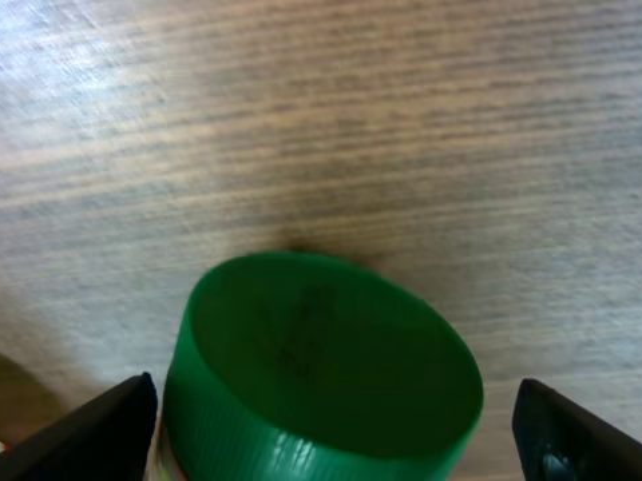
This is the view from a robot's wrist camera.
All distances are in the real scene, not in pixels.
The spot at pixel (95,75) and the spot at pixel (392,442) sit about 4in from each other.
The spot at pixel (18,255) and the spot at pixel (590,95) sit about 6in from each other.
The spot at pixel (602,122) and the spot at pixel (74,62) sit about 5in from each other.
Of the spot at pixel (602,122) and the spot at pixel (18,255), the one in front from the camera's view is the spot at pixel (602,122).
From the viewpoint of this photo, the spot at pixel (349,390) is 3in away.
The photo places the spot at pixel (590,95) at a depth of 4in.
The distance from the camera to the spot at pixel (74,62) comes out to 4in.
